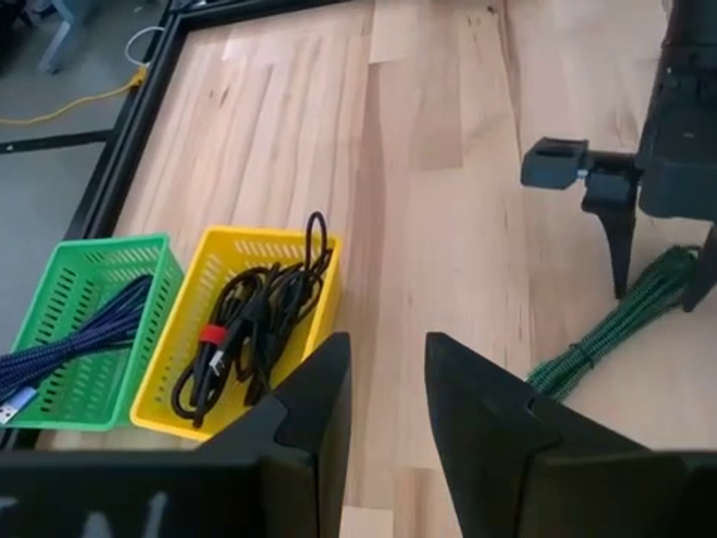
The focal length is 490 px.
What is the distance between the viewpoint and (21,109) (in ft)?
7.295

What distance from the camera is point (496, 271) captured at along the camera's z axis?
0.363m

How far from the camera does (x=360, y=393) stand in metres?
0.341

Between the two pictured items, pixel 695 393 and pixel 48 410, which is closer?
pixel 695 393

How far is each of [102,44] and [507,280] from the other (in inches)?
104.68

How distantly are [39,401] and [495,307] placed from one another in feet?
1.140

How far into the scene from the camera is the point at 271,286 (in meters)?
0.344

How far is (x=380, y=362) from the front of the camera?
34.9cm

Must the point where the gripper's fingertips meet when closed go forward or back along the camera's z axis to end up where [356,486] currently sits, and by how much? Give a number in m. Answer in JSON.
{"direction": "forward", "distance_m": 0.202}

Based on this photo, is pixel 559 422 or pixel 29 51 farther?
pixel 29 51

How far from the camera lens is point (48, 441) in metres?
0.377

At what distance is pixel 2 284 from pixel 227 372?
1.804 metres

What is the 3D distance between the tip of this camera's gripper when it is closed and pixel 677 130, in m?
0.203

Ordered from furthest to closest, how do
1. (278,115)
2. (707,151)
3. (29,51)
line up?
(29,51) > (278,115) > (707,151)

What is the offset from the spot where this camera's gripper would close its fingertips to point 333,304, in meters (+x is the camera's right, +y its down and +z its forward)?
(-0.026, 0.006, 0.249)

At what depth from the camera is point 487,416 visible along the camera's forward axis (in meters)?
0.070

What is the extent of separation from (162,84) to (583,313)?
1.703 feet

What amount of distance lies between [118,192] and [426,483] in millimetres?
407

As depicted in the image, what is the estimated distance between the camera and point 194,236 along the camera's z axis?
0.449 m

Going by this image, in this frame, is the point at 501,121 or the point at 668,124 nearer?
the point at 668,124

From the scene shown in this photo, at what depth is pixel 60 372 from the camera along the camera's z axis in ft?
1.227

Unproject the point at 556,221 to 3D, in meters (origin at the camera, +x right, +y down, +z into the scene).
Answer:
(0.150, -0.036, 0.371)

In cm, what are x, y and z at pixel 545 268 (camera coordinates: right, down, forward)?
(13.6, 0.0, 35.5)

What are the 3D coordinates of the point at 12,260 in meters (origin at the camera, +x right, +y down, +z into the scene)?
(-1.274, -0.030, 1.738)

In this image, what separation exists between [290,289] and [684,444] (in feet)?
0.856

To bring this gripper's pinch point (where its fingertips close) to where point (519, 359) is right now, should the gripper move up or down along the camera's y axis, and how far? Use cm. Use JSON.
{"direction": "down", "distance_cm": 4.1}

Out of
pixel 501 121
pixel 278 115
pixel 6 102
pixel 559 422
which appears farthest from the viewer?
pixel 6 102
